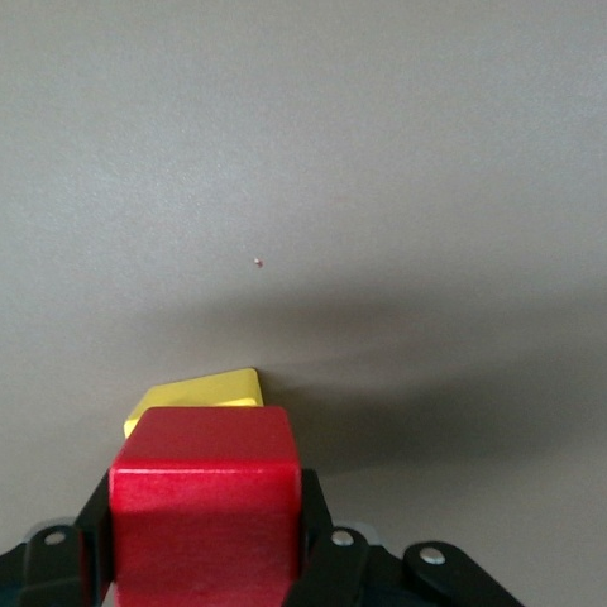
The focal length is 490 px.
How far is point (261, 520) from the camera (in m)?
0.12
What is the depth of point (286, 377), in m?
0.22
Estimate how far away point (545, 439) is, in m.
0.22
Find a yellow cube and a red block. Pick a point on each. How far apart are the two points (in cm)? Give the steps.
Yellow cube: at (195, 396), depth ≈ 20.0 cm
Red block: at (202, 507), depth ≈ 12.4 cm
Offset across the image ≈ 1.7 cm
Depth offset = 20.0 − 12.4 = 7.6 cm
Distance = √(offset across the image² + depth offset²) = √(1.7² + 7.6²) = 7.8 cm
